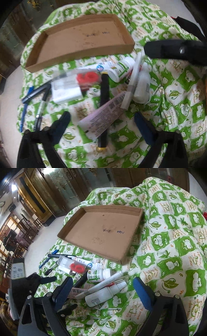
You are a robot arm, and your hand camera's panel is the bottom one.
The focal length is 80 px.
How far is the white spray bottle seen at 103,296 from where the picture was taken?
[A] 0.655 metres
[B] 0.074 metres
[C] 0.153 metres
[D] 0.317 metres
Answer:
C
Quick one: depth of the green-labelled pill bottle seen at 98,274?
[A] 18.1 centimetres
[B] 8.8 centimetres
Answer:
A
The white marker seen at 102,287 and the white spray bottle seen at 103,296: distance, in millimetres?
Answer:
22 millimetres
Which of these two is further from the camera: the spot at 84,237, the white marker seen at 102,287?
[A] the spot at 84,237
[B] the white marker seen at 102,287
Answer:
A
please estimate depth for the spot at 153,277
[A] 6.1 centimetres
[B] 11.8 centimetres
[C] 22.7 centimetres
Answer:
B
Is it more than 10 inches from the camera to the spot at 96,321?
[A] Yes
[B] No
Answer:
B
